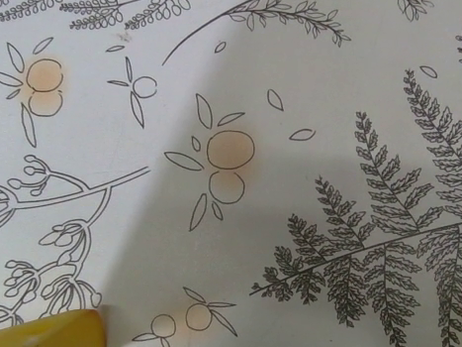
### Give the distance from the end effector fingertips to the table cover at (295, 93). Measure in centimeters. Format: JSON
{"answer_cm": 6}

